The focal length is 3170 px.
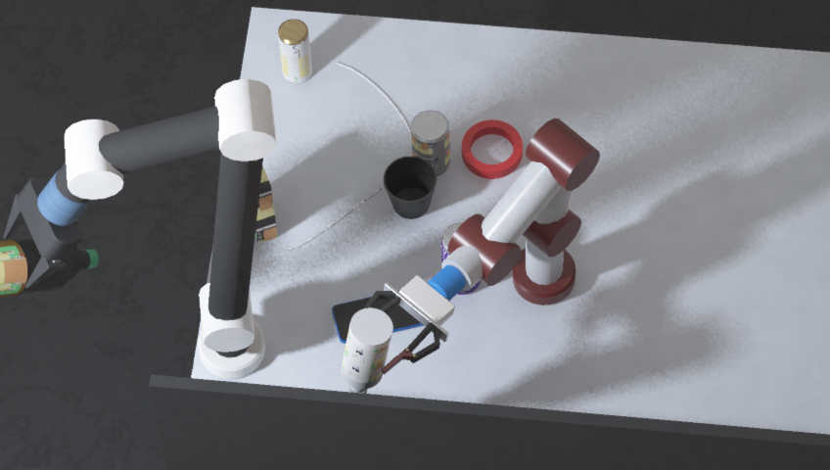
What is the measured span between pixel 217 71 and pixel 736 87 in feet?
4.37

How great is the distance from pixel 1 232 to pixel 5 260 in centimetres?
136.4

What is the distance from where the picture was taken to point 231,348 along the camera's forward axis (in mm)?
5229

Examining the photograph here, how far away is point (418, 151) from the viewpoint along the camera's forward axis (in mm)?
5426

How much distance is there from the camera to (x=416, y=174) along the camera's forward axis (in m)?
5.45

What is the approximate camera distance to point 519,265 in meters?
5.36

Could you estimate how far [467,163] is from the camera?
548.3cm

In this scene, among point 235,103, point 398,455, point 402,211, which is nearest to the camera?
point 235,103

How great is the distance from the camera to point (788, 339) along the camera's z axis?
209.34 inches

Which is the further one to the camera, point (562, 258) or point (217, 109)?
point (562, 258)

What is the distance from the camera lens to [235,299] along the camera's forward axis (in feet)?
16.78

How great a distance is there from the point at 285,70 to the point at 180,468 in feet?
2.58

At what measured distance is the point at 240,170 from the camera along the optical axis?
477.2 centimetres

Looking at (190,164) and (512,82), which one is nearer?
(512,82)

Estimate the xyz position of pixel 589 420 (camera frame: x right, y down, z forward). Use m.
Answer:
(0.269, 0.286, 4.885)

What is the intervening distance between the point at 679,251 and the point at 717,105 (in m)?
0.30

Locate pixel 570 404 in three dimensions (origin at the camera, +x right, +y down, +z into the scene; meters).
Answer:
(0.258, 0.282, 5.267)

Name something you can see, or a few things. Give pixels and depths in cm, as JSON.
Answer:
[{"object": "can", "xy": [295, 51], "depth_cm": 549.9}]
